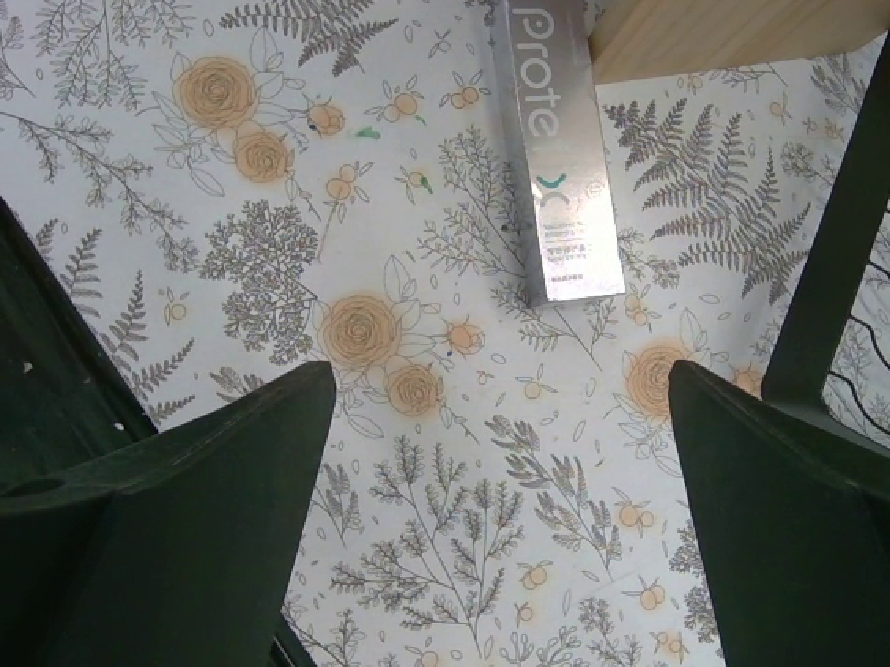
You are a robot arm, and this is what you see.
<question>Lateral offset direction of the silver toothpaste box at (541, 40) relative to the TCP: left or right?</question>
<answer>For the silver toothpaste box at (541, 40), it's right.</answer>
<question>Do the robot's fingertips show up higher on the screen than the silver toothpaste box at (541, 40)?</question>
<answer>No.</answer>
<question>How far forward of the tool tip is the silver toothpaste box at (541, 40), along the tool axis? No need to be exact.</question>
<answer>Around 9 inches to go.</answer>
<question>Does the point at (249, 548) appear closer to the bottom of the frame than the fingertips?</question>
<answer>Yes.</answer>
